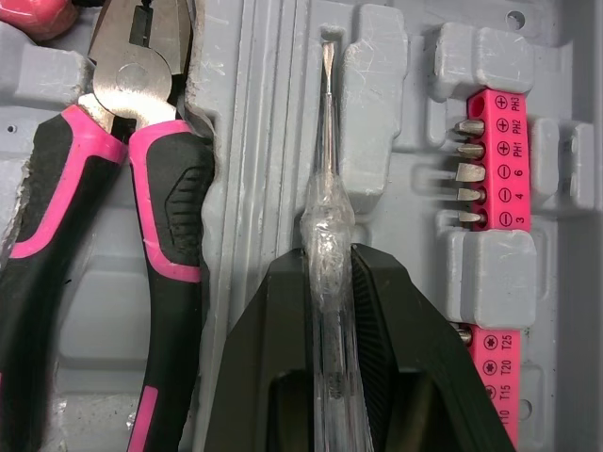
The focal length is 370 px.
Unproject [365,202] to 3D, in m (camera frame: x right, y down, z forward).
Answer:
(0.019, -0.007, 0.110)

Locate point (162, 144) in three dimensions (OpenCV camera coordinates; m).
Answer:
(-0.037, -0.021, 0.097)

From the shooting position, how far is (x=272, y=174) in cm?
10.4

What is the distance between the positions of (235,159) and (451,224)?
2.80 inches

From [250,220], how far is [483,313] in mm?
73

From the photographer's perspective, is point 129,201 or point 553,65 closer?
point 129,201

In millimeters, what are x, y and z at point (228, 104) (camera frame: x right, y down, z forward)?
(-21, -34, 103)

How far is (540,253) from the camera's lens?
12.6 centimetres

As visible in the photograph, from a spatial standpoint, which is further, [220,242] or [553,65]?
[553,65]

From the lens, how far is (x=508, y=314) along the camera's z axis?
10.9cm

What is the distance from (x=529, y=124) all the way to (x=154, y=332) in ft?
0.426

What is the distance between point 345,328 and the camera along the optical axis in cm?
9.4

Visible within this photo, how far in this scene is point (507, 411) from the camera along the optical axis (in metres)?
0.109

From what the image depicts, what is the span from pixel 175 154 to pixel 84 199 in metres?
0.027

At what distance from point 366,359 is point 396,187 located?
6.0 cm

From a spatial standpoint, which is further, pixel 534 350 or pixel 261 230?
pixel 534 350

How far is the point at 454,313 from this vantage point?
11.2cm

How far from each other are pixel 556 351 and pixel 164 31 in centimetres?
16.0

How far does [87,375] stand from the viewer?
10.3cm

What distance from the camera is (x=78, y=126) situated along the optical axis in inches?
3.76

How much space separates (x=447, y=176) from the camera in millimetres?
122
